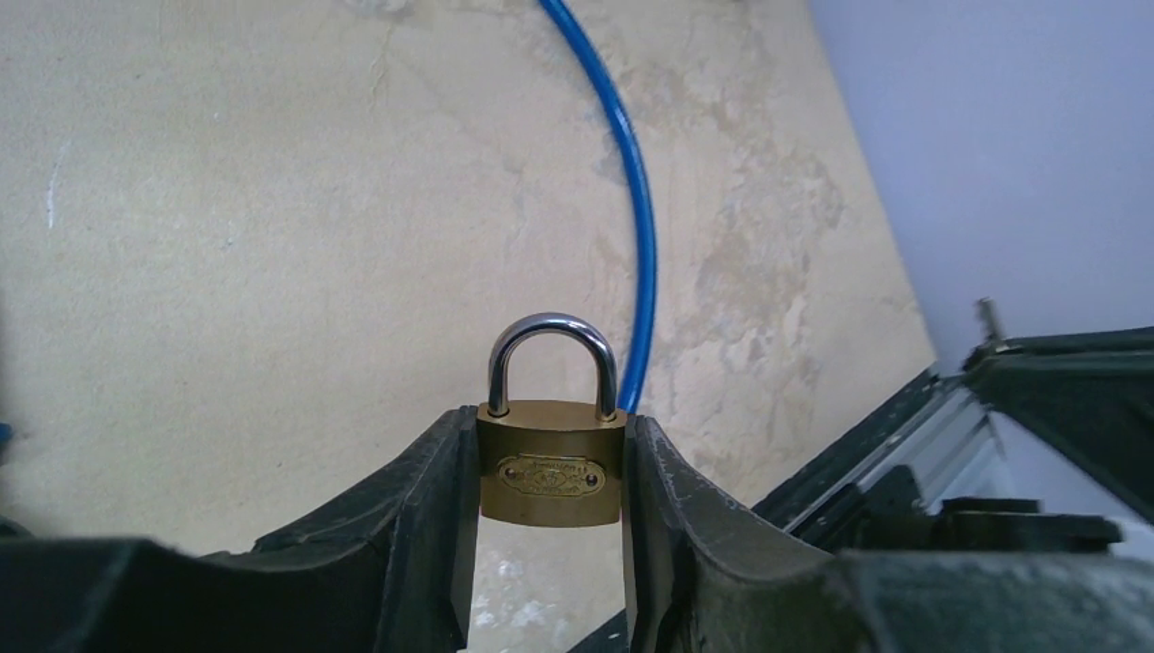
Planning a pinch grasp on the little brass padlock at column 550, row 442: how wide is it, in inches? About 1.4 in.
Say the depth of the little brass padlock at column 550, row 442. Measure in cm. The little brass padlock at column 550, row 442 sits about 13.5 cm away.
